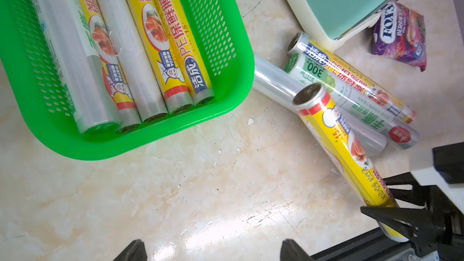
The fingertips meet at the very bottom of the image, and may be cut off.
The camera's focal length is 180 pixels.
For the gripper to line up with the green basket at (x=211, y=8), what vertical move in the gripper's frame is needed? No need to be exact.
Answer:
up 0.13m
how far ahead along the gripper direction is the green basket
No need to be exact.
Answer:
0.26m
